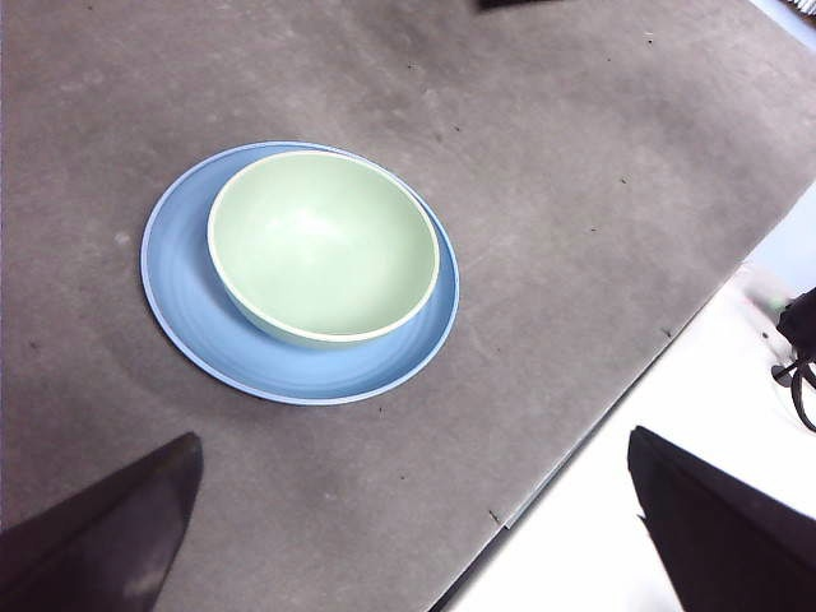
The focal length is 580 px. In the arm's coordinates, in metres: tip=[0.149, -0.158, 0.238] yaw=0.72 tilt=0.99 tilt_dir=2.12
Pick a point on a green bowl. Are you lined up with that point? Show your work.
Green bowl: pixel (324, 249)
Going straight down, the gripper lands at: (314, 602)
Error right in the image ≈ -0.016 m
Error up in the image ≈ 0.217 m
Image right, in the arm's axes = (cos(yaw), sin(yaw)) = (cos(0.72), sin(0.72)) = (0.752, 0.659)
Image up, in the arm's axes = (-sin(yaw), cos(yaw)) = (-0.659, 0.752)
Move = error right * image right + error up * image up = -0.016 * (0.752, 0.659) + 0.217 * (-0.659, 0.752) = (-0.155, 0.153) m
New position = tip + move = (0.149, -0.158) + (-0.155, 0.153) = (-0.006, -0.005) m
Distance to move = sqrt((-0.155)^2 + 0.153^2) = 0.218 m
Lined up (within 0.02 m)? 0.218 >= 0.02, so no
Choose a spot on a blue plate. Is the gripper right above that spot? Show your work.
Blue plate: pixel (191, 305)
Going straight down, the gripper lands at: (314, 602)
Error right in the image ≈ -0.092 m
Error up in the image ≈ 0.161 m
Image right, in the arm's axes = (cos(yaw), sin(yaw)) = (cos(0.72), sin(0.72)) = (0.752, 0.659)
Image up, in the arm's axes = (-sin(yaw), cos(yaw)) = (-0.659, 0.752)
Move = error right * image right + error up * image up = -0.092 * (0.752, 0.659) + 0.161 * (-0.659, 0.752) = (-0.175, 0.060) m
New position = tip + move = (0.149, -0.158) + (-0.175, 0.060) = (-0.026, -0.098) m
Distance to move = sqrt((-0.175)^2 + 0.060^2) = 0.185 m
Lined up (within 0.02 m)? 0.185 >= 0.02, so no
